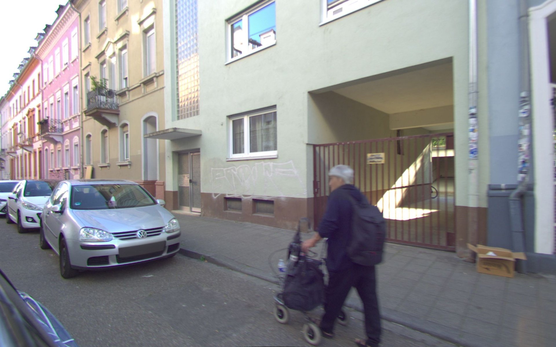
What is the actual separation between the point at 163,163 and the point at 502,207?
10.1 metres

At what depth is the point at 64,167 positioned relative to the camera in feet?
66.6

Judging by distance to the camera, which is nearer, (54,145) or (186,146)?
(186,146)

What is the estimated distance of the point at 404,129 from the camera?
11.6 metres

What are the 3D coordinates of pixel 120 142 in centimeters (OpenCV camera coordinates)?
(-729, -139, 1372)

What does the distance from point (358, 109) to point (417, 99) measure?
1.80m

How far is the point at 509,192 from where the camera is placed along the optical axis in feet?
13.6

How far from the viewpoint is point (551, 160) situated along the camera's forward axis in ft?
12.7

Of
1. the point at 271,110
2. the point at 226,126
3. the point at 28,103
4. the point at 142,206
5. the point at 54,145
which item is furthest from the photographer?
the point at 28,103

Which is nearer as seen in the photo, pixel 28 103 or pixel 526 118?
pixel 526 118

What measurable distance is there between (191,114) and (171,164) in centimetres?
195

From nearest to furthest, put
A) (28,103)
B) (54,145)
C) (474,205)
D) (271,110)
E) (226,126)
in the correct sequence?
1. (474,205)
2. (271,110)
3. (226,126)
4. (54,145)
5. (28,103)

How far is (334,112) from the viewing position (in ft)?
24.0

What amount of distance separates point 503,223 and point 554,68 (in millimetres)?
2122

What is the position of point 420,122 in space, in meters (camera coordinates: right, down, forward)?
(4.91, -1.62, 9.64)

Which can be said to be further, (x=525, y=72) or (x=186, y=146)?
(x=186, y=146)

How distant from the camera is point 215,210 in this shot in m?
8.75

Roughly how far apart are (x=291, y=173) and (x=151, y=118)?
7782 millimetres

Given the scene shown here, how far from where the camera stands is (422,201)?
13135 millimetres

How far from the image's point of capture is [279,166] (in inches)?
278

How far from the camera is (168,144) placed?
10640 mm

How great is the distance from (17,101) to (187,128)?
122 ft

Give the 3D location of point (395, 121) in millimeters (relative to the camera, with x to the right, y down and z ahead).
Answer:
(4312, -1776, 10211)
